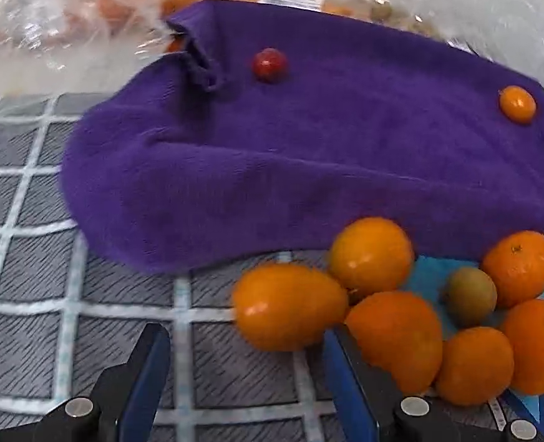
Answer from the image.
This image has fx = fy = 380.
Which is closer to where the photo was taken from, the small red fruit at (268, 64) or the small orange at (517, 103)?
small red fruit
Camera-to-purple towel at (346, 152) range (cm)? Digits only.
20.8
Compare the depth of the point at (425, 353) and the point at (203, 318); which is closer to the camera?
point at (425, 353)
